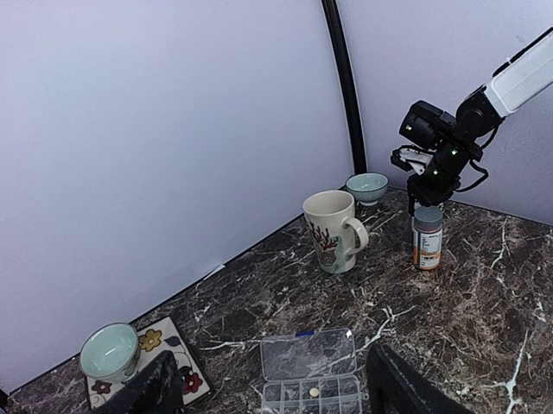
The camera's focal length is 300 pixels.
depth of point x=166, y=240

23.3 inches

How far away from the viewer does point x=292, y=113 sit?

28.8 inches

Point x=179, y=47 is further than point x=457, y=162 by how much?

4.5 inches

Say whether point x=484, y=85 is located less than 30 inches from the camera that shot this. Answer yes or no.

yes

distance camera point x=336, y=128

33.2 inches

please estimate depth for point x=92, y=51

16.3 inches

